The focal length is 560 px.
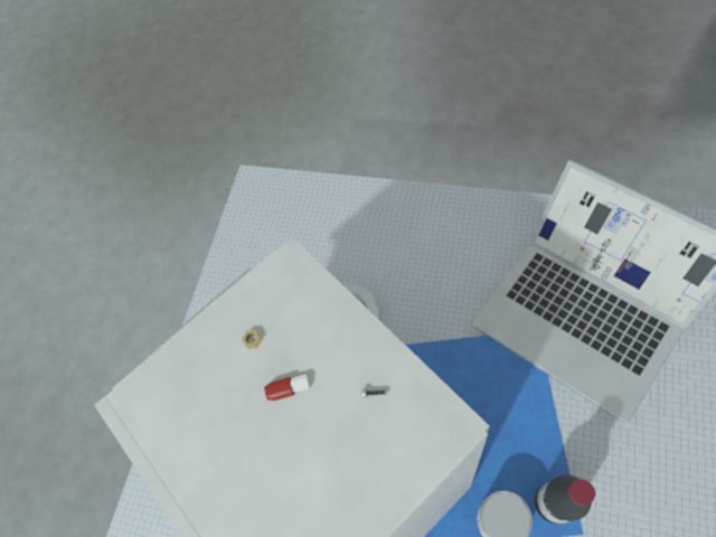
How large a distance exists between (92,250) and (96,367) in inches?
20.94

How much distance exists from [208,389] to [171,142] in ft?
7.463

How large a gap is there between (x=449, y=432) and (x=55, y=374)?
2093mm

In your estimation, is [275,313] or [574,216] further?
[574,216]

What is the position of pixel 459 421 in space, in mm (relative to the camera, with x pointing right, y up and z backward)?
(89, -134, -494)

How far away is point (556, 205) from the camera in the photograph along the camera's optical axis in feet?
3.401

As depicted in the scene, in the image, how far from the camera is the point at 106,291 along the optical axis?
7.506 ft

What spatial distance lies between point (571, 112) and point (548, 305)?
5.123 feet

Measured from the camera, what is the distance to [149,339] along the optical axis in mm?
2164

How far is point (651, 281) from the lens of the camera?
99.0cm

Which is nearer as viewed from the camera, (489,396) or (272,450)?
(272,450)

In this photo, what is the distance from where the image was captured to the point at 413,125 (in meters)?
2.424

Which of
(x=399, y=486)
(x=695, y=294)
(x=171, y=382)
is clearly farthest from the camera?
(x=695, y=294)

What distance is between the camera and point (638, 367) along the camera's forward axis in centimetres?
97.5

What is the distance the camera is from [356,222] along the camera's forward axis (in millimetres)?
1203

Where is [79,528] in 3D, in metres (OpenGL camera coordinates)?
(-0.932, -0.872, -1.893)

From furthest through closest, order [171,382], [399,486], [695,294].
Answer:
[695,294], [171,382], [399,486]

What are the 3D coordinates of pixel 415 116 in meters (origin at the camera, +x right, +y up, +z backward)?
(0.249, 0.656, -2.443)

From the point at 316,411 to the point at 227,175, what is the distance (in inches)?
81.95

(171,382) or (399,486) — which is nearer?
(399,486)

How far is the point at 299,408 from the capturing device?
20.46 inches

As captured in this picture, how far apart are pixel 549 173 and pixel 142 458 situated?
2023mm

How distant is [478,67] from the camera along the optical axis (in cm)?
251.1
